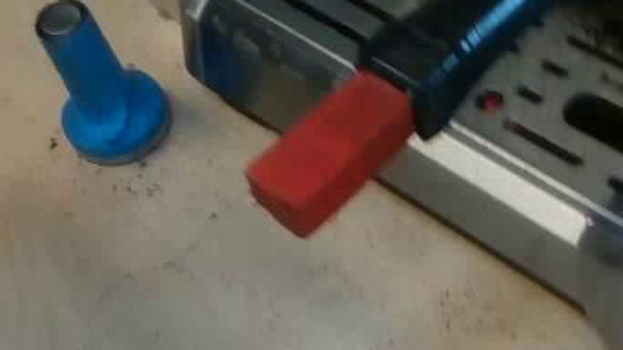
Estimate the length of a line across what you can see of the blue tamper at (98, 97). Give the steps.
Actual size ≈ 7.3 cm
Endpoints: (35, 29), (148, 151)
Size in pixels = √((148 − 35)² + (151 − 29)²) = 166 px
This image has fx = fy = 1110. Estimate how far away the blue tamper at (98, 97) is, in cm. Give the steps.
Distance = focal length × actual size / size in pixels = 1110 × 7.3 / 166 = 48.8 cm
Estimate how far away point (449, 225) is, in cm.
48.4
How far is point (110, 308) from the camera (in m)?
0.491
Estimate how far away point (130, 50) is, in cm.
57.1
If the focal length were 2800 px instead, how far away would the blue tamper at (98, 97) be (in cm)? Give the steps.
Distance = focal length × actual size / size in pixels = 2800 × 7.3 / 166 = 123.1 cm
